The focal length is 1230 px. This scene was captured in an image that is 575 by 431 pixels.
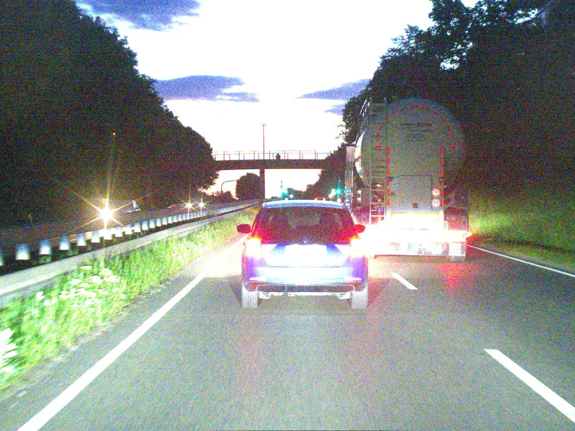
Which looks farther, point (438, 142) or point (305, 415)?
point (438, 142)

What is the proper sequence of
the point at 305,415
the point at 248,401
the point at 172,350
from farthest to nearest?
the point at 172,350 → the point at 248,401 → the point at 305,415

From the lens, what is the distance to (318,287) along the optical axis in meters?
14.9

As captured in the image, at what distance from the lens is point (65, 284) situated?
1334 centimetres

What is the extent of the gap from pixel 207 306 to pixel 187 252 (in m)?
7.21

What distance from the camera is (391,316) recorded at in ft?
50.7

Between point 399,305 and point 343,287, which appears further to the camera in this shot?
point 399,305

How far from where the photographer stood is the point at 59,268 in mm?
13879

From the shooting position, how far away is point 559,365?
11195mm

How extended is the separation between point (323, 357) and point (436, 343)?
1.69m

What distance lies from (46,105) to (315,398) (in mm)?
61486

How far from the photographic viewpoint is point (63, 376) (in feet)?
34.1

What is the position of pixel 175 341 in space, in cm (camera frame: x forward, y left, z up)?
(1288, 117, -130)

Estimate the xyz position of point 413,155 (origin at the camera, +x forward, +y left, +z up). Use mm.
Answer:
(27739, -2848, 1341)

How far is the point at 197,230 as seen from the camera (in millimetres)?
31583

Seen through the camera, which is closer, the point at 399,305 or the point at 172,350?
the point at 172,350

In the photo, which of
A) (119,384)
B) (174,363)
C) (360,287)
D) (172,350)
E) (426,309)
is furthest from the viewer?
(426,309)

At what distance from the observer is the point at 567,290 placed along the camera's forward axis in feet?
65.9

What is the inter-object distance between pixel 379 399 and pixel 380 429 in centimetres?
116

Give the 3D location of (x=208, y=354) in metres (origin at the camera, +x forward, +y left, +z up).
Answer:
(11.91, 0.76, -1.33)

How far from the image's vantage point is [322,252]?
49.3 ft

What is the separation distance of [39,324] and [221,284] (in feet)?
30.8

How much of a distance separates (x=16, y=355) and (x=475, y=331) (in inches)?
231
